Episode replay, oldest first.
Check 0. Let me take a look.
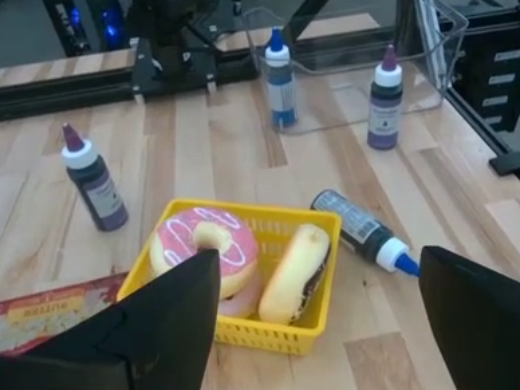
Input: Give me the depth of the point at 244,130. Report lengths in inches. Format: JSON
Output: {"estimate_in": 22.5}
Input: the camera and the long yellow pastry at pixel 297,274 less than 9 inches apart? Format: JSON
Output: {"estimate": false}
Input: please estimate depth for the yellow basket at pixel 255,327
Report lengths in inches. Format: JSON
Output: {"estimate_in": 11.7}
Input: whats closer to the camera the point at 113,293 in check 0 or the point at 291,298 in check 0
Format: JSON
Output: {"estimate": "point at 291,298 in check 0"}
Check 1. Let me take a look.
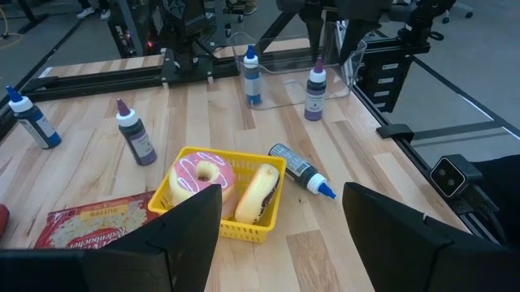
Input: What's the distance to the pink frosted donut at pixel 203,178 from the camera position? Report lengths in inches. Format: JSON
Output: {"estimate_in": 13.6}
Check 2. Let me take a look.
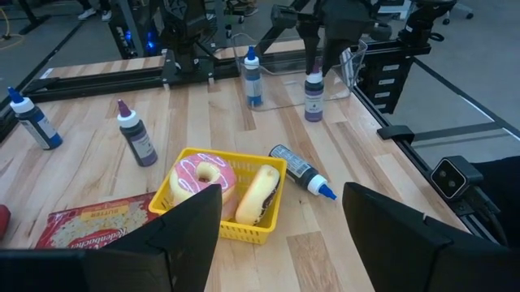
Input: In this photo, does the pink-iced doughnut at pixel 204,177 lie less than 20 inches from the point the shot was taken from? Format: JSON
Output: {"estimate": true}
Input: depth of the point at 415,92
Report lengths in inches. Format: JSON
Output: {"estimate_in": 85.5}
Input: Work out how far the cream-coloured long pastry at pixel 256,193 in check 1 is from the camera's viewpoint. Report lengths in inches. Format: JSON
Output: {"estimate_in": 11.8}
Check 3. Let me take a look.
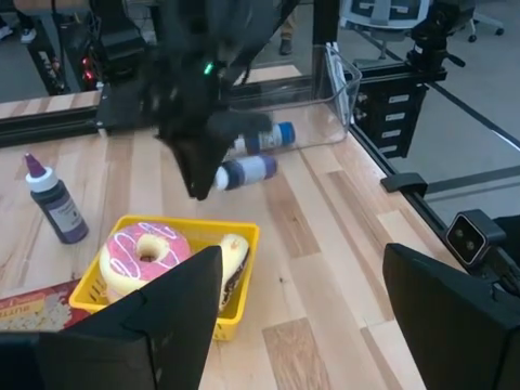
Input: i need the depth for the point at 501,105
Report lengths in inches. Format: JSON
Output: {"estimate_in": 94.9}
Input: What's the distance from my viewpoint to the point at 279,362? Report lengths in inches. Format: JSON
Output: {"estimate_in": 12.4}
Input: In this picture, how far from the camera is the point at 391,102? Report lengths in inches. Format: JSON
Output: {"estimate_in": 29.6}
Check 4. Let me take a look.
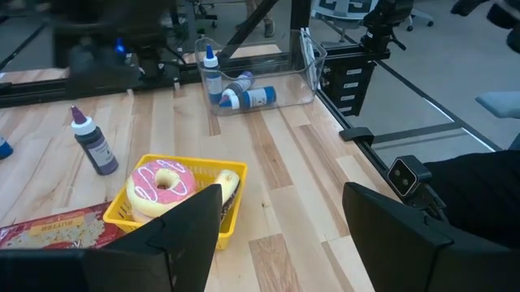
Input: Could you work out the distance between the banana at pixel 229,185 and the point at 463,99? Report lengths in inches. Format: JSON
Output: {"estimate_in": 103.0}
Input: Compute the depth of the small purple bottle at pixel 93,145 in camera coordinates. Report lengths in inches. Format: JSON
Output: {"estimate_in": 15.3}
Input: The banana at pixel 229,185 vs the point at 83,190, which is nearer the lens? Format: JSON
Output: {"estimate": "banana at pixel 229,185"}
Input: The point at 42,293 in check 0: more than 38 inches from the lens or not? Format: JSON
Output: {"estimate": false}
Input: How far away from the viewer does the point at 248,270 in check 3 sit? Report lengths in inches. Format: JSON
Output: {"estimate_in": 12.7}
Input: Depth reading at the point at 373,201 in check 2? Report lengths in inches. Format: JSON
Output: {"estimate_in": 3.4}
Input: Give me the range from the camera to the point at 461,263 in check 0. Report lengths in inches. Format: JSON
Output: {"estimate_in": 3.6}
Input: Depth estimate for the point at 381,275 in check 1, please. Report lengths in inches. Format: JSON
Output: {"estimate_in": 3.1}
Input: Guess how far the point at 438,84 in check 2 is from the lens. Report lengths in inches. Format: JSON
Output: {"estimate_in": 88.4}
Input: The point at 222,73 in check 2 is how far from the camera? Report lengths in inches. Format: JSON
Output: {"estimate_in": 26.0}
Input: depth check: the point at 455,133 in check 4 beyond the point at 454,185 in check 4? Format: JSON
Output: {"estimate": true}
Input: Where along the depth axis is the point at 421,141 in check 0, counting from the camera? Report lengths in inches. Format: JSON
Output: {"estimate_in": 20.2}
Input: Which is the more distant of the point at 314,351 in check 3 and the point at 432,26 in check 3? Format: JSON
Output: {"estimate": "point at 432,26 in check 3"}
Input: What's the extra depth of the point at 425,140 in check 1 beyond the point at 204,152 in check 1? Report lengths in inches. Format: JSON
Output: {"estimate_in": 52.6}
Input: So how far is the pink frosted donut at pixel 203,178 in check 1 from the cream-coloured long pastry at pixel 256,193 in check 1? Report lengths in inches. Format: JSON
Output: {"estimate_in": 3.3}
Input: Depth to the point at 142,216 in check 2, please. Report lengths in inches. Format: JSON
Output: {"estimate_in": 14.1}
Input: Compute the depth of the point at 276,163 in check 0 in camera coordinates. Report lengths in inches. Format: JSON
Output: {"estimate_in": 20.2}
